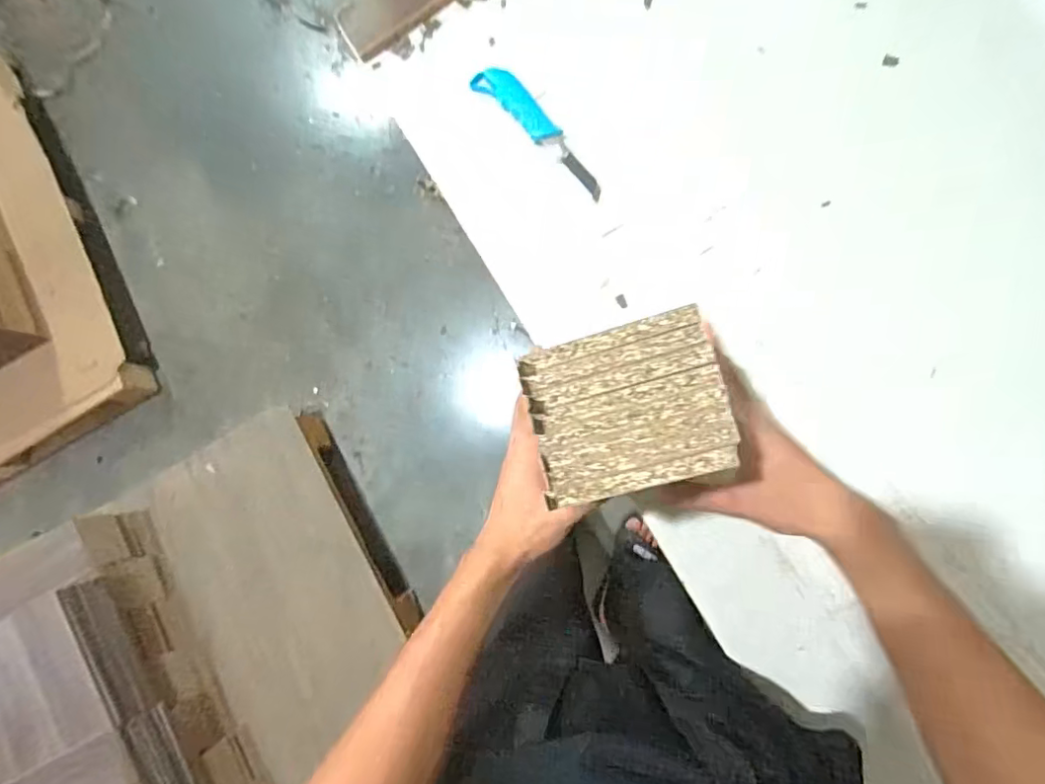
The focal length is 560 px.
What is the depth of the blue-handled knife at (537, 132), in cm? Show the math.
Opposite edges: (474, 74), (601, 188)
Real span across the line of sight ≈ 20.0 cm
Span in pixels = √((601 − 474)² + (188 − 74)²) = 171 px
Distance from the camera = focal length × real span / span in pixels = 560 × 20.0 / 171 = 65.5 cm
